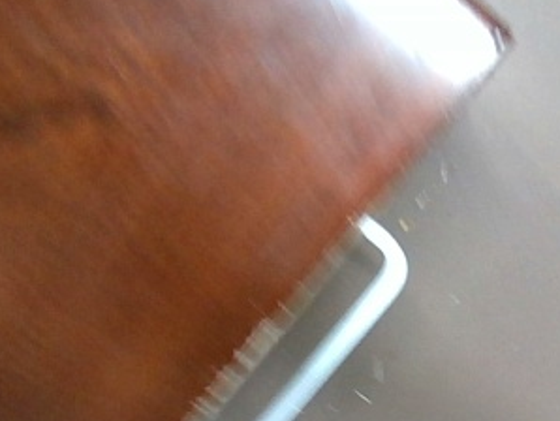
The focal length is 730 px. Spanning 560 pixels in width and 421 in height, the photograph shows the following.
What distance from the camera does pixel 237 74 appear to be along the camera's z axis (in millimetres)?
275

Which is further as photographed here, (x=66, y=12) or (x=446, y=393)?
(x=446, y=393)

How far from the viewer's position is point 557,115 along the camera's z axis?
462mm

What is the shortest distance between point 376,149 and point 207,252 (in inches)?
2.95

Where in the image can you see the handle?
[292,395]

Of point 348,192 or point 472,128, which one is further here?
point 472,128

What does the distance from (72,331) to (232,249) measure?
0.235 ft

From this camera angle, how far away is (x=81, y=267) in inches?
11.42

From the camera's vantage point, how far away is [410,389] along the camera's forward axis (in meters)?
0.495

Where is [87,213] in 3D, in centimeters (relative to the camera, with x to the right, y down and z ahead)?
(-7.1, 0.2, 28.7)

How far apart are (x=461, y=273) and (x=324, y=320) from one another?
9.9 centimetres

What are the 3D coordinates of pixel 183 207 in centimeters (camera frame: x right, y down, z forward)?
(-3.6, 0.0, 28.3)

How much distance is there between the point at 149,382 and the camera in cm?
29.3

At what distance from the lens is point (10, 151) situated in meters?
0.287

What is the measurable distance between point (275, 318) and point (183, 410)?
0.054 metres

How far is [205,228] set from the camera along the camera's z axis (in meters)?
0.283

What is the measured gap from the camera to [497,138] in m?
0.468

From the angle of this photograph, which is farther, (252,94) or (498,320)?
(498,320)
